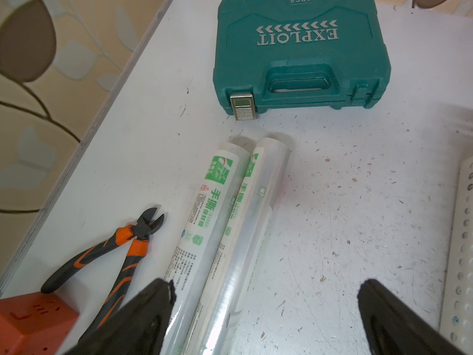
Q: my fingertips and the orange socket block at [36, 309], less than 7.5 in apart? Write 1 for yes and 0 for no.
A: 0
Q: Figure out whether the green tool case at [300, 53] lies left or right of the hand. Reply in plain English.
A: To grasp the green tool case at [300, 53], the jaws have to slide right.
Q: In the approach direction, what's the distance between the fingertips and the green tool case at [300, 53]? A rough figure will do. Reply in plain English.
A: Along where the gripper points, the separation between its tips and the green tool case at [300, 53] is 26 cm.
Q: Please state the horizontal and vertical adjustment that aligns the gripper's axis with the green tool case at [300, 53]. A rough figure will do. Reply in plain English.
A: To center the green tool case at [300, 53] on the tool axis, the gripper moves 5 cm right and 11 cm up.
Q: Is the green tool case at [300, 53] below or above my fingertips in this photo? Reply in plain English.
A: In the photo, the green tool case at [300, 53] is above the fingertips.
